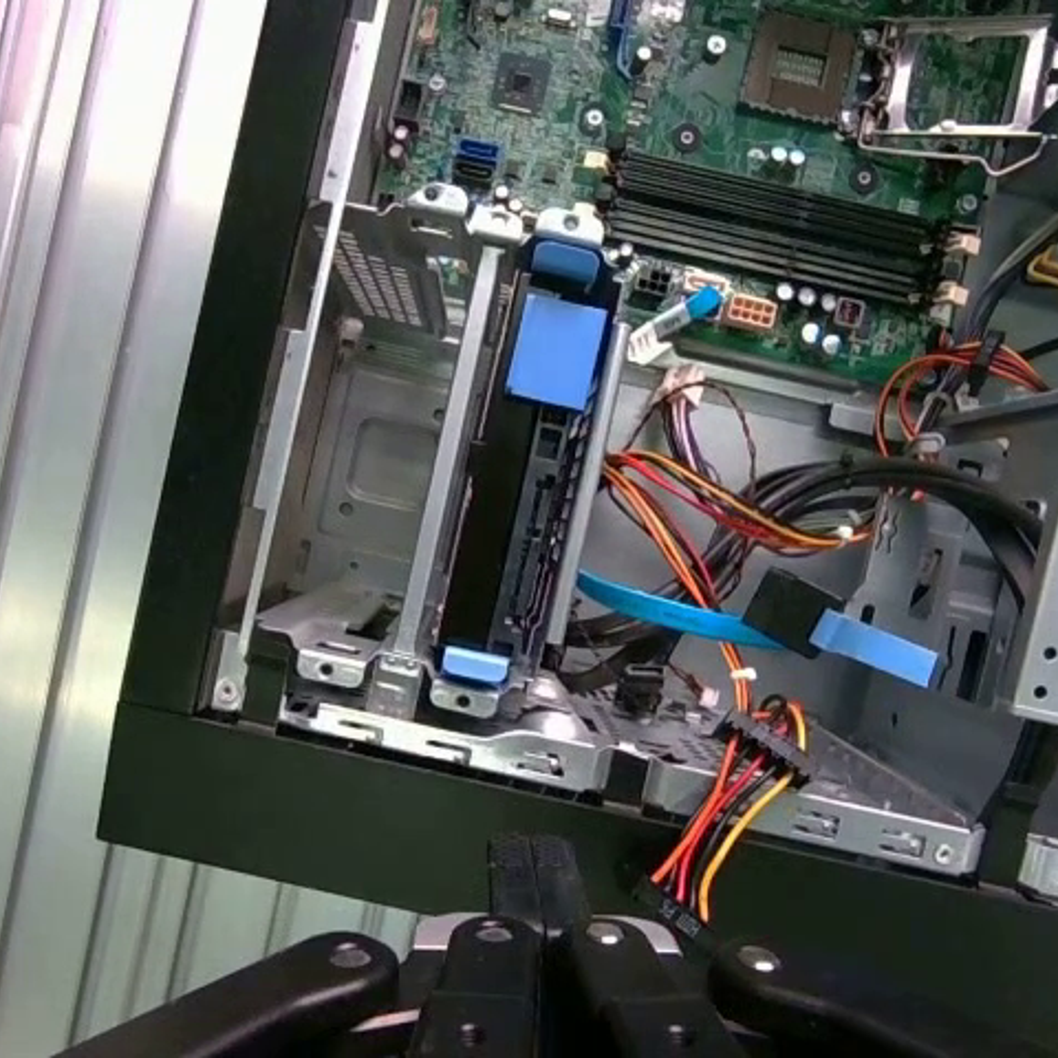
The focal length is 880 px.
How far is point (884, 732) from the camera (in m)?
0.35
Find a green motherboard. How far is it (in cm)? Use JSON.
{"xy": [536, 82], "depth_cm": 35.7}
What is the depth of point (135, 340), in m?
0.38
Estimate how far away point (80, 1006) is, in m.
0.39
